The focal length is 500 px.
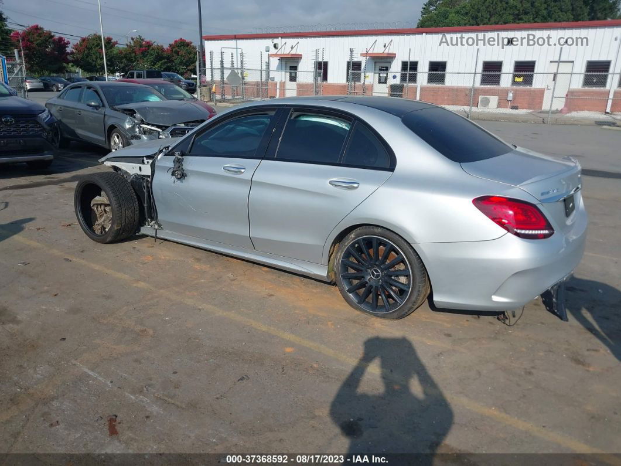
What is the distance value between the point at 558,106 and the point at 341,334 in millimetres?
29808

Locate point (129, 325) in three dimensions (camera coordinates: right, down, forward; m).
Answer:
(-1.45, 0.74, 4.02)

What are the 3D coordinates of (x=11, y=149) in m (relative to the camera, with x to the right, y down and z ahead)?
(-5.17, -1.45, 8.66)

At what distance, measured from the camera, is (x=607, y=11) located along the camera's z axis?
48657 mm

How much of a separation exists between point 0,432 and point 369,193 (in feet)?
9.20

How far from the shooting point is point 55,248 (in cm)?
573

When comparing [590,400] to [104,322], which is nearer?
[590,400]

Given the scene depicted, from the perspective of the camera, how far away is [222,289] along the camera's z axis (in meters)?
4.68

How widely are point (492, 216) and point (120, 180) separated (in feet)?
13.0

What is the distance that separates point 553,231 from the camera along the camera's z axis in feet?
11.4

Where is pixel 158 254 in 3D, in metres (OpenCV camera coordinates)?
(-1.70, 0.24, 5.61)

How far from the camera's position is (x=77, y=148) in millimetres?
12922

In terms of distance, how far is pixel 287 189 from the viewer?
4.25 metres

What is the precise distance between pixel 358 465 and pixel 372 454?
4.1 inches

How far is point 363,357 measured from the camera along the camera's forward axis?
3.57 metres

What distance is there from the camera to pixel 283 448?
272cm

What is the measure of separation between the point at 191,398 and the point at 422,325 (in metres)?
1.89

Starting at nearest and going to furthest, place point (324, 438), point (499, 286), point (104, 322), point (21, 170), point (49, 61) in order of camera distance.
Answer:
point (324, 438) → point (499, 286) → point (104, 322) → point (21, 170) → point (49, 61)

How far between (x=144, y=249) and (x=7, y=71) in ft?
61.9

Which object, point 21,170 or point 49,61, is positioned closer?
point 21,170

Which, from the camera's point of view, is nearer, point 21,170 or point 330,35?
point 21,170

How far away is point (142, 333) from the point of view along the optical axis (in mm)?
3898

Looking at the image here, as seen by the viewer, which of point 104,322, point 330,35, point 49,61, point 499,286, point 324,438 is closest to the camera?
point 324,438
